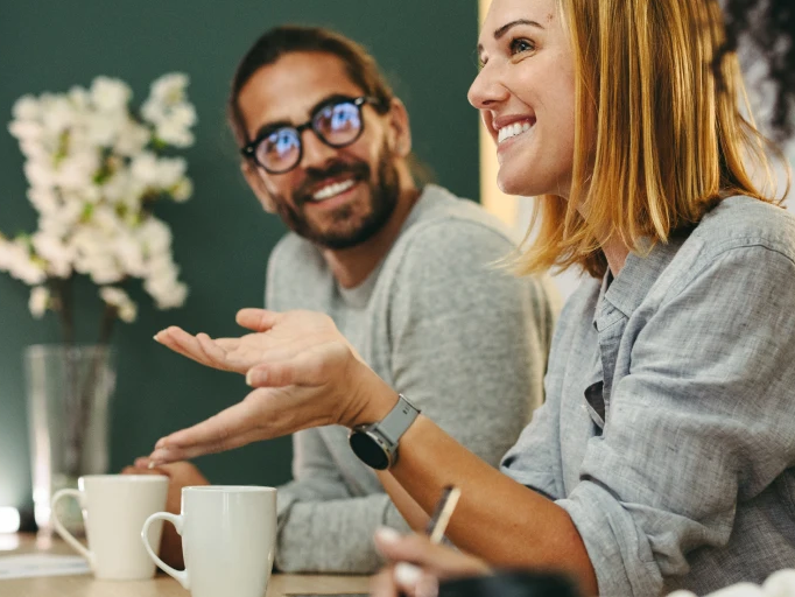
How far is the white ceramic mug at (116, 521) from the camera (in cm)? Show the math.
Endpoints: (50, 509), (164, 509)
True size ≈ 12.8 cm
Size in the image = 164 − 50 = 114 px
Focal length ≈ 1340 px
Depth = focal length × true size / size in the image = 1340 × 12.8 / 114 = 150.5 cm
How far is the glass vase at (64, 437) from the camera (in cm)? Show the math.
Endpoints: (41, 344), (51, 530)
True size ≈ 35.5 cm
Size in the image = √((51 − 41)² + (530 − 344)²) = 186 px
Depth = focal length × true size / size in the image = 1340 × 35.5 / 186 = 255.8 cm
